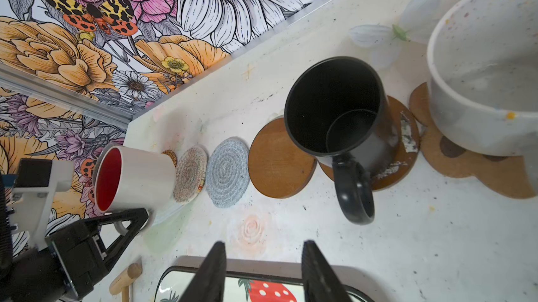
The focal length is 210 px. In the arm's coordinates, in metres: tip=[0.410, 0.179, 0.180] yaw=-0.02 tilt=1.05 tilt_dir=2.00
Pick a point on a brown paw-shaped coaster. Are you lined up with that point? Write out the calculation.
Brown paw-shaped coaster: at (457, 160)
Spot straight below the gripper: (359, 242)
Error right in the image ≈ 0.096 m
Error up in the image ≈ 0.063 m
Image right, in the arm's axes = (cos(yaw), sin(yaw)) = (cos(-0.02), sin(-0.02)) = (1.000, -0.020)
Image up, in the arm's axes = (-sin(yaw), cos(yaw)) = (0.020, 1.000)
Move = error right · image right + error up · image up = 0.096 · (1.000, -0.020) + 0.063 · (0.020, 1.000) = (0.097, 0.061) m
Goal = tip + move = (0.410, 0.179) + (0.097, 0.061) = (0.507, 0.240) m
Length of the move = √(0.097² + 0.061²) = 0.115 m
Lined up (within 0.02 m)? 0.115 ≥ 0.02, so no
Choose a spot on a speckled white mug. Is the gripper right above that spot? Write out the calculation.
Speckled white mug: at (503, 78)
Spot straight below the gripper: (359, 242)
Error right in the image ≈ 0.142 m
Error up in the image ≈ 0.119 m
Image right, in the arm's axes = (cos(yaw), sin(yaw)) = (cos(-0.02), sin(-0.02)) = (1.000, -0.020)
Image up, in the arm's axes = (-sin(yaw), cos(yaw)) = (0.020, 1.000)
Move = error right · image right + error up · image up = 0.142 · (1.000, -0.020) + 0.119 · (0.020, 1.000) = (0.144, 0.116) m
Goal = tip + move = (0.410, 0.179) + (0.144, 0.116) = (0.554, 0.295) m
Length of the move = √(0.144² + 0.116²) = 0.185 m
Lined up (within 0.02 m)? 0.185 ≥ 0.02, so no
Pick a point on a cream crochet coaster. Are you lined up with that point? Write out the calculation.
Cream crochet coaster: at (190, 174)
Spot straight below the gripper: (359, 242)
Error right in the image ≈ -0.290 m
Error up in the image ≈ 0.106 m
Image right, in the arm's axes = (cos(yaw), sin(yaw)) = (cos(-0.02), sin(-0.02)) = (1.000, -0.020)
Image up, in the arm's axes = (-sin(yaw), cos(yaw)) = (0.020, 1.000)
Move = error right · image right + error up · image up = -0.290 · (1.000, -0.020) + 0.106 · (0.020, 1.000) = (-0.288, 0.112) m
Goal = tip + move = (0.410, 0.179) + (-0.288, 0.112) = (0.122, 0.291) m
Length of the move = √((-0.288)² + 0.112²) = 0.309 m
Lined up (within 0.02 m)? 0.309 ≥ 0.02, so no
